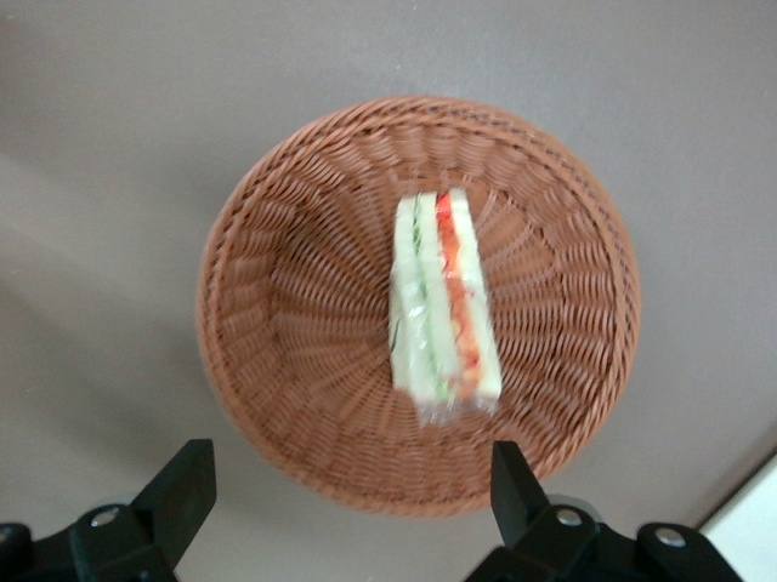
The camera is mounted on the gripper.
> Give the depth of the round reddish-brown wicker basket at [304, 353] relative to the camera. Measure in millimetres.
361 mm
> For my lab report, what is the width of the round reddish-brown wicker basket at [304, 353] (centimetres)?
28.8 cm
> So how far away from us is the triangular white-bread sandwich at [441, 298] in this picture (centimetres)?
26.6 cm
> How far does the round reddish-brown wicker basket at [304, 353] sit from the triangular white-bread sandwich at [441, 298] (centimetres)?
14.1 cm
